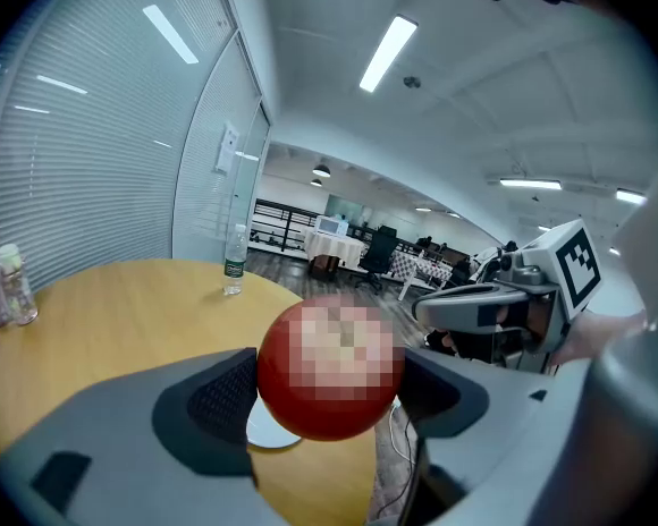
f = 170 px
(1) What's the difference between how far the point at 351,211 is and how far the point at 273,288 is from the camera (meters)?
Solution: The point at 351,211 is 4.04 m farther back.
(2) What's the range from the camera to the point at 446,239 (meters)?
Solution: Roughly 5.22 m from the viewpoint.
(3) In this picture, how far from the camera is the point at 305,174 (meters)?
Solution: Estimated at 4.25 m.
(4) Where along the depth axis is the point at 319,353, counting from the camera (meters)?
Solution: 0.06 m from the camera.
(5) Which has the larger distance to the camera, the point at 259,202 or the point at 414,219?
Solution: The more distant is the point at 414,219.
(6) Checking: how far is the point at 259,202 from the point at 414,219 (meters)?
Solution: Roughly 4.49 m.
